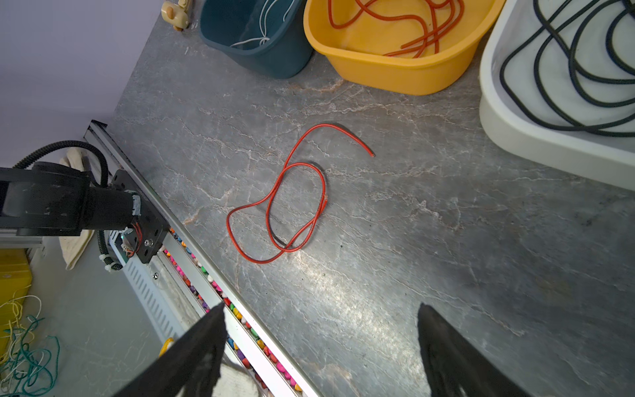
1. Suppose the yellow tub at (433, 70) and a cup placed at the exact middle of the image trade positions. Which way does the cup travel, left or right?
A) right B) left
A
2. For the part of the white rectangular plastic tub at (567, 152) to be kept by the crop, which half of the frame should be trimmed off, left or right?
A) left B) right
A
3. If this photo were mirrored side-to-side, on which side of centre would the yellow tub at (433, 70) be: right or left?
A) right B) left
B
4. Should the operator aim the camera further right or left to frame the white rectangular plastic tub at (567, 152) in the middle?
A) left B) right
B
